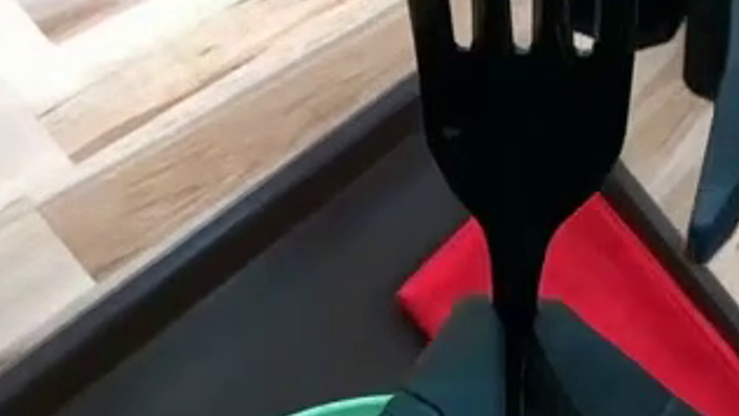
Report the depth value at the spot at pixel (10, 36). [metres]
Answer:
0.32 m.
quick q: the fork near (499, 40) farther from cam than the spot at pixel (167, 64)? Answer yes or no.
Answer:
No.
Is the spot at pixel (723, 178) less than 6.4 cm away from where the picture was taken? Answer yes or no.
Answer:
No.
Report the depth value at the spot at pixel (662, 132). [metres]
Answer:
0.40 m.
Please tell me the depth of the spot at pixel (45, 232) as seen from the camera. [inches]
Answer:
12 in.
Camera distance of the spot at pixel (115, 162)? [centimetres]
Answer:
32 cm.
